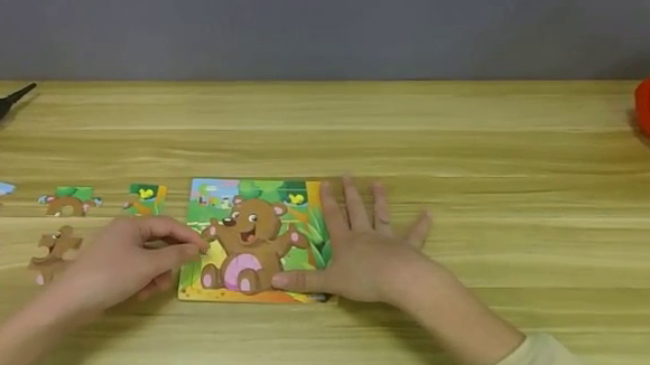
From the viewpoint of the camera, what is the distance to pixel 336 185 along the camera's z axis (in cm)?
56.9

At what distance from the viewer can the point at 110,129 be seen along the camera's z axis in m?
0.58

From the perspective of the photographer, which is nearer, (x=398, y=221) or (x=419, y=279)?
(x=419, y=279)

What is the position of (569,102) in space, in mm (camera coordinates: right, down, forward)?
(304, -116, 686)

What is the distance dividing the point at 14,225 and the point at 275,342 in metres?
0.29

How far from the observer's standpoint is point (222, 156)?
583mm

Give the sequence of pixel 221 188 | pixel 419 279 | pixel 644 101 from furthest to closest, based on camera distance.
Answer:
pixel 644 101
pixel 221 188
pixel 419 279

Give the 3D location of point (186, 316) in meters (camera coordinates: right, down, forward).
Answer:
(-0.125, 0.132, 0.467)

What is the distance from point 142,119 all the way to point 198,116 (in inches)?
2.73

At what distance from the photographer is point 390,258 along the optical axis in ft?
1.50

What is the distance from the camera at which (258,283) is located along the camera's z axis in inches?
19.42

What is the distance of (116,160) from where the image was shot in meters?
0.56

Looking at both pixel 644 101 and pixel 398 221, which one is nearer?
pixel 398 221

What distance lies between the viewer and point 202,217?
20.86 inches

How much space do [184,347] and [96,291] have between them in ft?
0.37

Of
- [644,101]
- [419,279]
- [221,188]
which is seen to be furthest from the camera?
[644,101]

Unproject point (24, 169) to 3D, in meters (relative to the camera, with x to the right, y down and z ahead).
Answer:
(-0.343, -0.012, 0.538)

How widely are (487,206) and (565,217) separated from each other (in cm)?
7.5

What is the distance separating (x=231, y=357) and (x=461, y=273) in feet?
0.76

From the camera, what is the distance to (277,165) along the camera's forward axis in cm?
58.3

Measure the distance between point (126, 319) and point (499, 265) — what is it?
350mm

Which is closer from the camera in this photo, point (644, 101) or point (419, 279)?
point (419, 279)

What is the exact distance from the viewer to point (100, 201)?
525mm
